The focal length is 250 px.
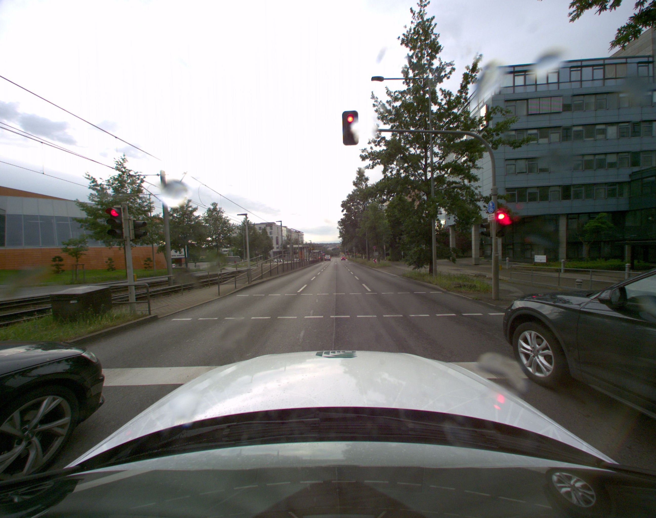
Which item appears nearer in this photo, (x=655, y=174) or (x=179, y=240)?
(x=655, y=174)

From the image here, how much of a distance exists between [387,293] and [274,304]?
4.89 meters

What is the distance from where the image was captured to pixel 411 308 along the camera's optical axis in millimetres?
7385

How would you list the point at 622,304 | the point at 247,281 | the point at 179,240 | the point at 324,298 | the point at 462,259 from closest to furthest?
the point at 622,304 → the point at 324,298 → the point at 247,281 → the point at 179,240 → the point at 462,259

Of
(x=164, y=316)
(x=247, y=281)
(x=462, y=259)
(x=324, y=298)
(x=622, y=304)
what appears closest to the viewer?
(x=622, y=304)

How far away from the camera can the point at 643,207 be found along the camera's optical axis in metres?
27.2

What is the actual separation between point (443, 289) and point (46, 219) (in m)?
57.4

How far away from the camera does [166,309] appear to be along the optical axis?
7.79 meters

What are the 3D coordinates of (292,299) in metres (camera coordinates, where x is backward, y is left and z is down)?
(-9.40, 1.53, 1.58)

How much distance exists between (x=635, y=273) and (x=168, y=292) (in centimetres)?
1508

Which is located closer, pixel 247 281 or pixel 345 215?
pixel 247 281

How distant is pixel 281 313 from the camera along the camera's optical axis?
7074mm

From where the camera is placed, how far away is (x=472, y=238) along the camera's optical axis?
14.1 meters

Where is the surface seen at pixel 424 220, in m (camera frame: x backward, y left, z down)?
(-17.16, -6.38, -2.57)

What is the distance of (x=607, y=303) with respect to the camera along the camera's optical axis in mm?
2158

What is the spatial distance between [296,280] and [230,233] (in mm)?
41106

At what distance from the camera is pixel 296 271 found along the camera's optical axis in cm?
2944

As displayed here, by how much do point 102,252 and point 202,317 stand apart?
156ft

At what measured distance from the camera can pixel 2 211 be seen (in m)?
33.3

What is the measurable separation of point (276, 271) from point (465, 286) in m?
15.5

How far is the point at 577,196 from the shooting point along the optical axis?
32216mm

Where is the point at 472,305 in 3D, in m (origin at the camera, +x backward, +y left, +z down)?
(-7.68, -4.37, 1.47)

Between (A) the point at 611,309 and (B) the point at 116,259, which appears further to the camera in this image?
(B) the point at 116,259
